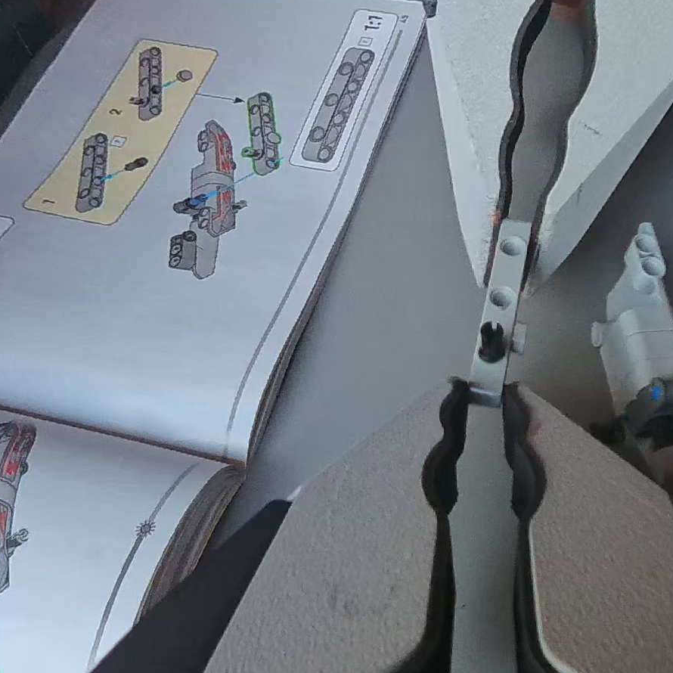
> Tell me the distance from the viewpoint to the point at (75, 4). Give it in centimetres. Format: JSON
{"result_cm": 29.9}
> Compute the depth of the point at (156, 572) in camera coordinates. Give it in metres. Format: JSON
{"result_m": 0.143}
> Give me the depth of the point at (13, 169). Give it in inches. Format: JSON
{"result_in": 9.9}
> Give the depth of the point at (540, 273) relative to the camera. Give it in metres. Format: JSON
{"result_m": 0.162}
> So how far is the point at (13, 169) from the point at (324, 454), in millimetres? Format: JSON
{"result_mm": 151}
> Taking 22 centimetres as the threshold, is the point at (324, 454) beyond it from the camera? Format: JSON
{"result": false}
